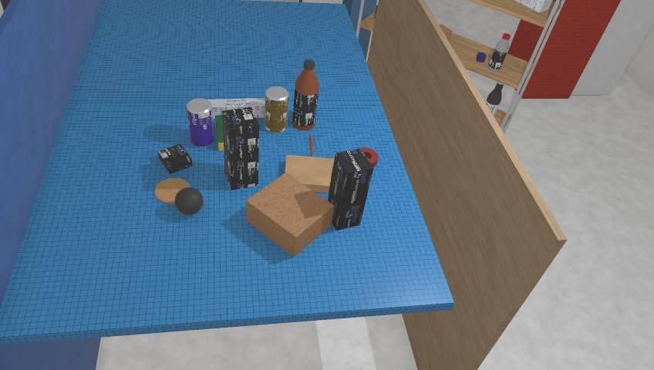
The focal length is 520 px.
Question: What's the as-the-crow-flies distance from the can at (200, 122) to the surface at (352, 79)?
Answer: 0.60 m.

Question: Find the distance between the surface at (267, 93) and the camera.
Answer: 1.42 m.

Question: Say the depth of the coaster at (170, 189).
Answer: 1.29 m.

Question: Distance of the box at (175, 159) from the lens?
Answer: 1.33 m.

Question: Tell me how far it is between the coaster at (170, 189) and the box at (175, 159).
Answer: 0.09 m.

